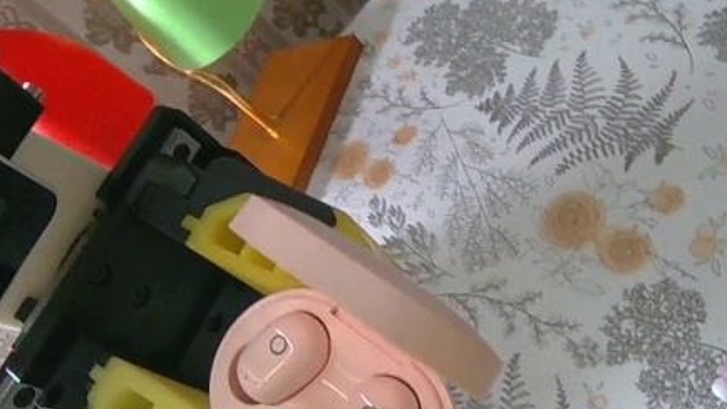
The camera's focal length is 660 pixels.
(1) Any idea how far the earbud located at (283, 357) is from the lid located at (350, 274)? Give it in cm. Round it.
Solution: 4 centimeters or so.
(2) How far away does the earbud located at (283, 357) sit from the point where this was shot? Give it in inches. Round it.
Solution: 5 inches, roughly.
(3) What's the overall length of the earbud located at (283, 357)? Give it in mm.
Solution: 22 millimeters, roughly.
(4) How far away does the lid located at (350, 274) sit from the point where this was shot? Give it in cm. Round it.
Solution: That's 11 centimeters.
